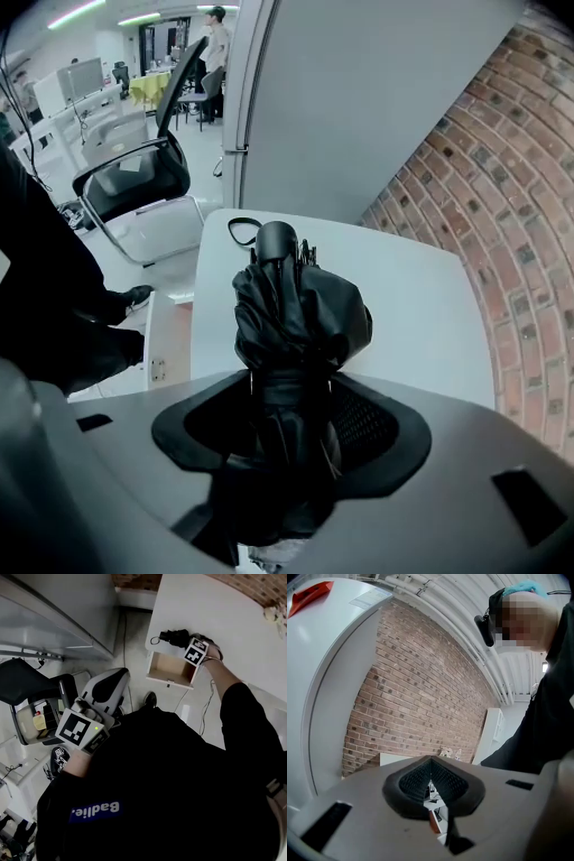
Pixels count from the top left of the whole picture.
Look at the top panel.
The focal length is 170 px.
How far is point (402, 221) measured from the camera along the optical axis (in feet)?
1.766

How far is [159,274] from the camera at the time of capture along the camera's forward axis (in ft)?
2.713

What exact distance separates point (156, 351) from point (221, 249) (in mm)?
247

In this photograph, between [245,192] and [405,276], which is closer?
[405,276]

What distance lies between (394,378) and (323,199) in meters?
0.571

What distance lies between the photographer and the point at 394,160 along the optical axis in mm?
415

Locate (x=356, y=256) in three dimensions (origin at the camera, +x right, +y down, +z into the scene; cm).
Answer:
(9.8, -4.2, 22.6)

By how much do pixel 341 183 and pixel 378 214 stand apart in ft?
0.885

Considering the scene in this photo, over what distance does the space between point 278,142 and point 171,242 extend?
0.874 m

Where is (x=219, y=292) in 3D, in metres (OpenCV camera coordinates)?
(-0.066, 0.006, 0.162)

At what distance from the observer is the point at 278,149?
1.214 feet

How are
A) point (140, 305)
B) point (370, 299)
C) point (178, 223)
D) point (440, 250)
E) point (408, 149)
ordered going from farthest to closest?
point (178, 223) → point (140, 305) → point (408, 149) → point (440, 250) → point (370, 299)

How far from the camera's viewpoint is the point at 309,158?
405mm

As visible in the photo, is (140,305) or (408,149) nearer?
(408,149)

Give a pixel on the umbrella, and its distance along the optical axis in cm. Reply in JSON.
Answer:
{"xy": [297, 306], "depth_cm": 9.7}

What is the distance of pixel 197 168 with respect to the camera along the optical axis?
1.148m

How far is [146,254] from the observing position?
2.726 feet

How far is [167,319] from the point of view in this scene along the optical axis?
305mm
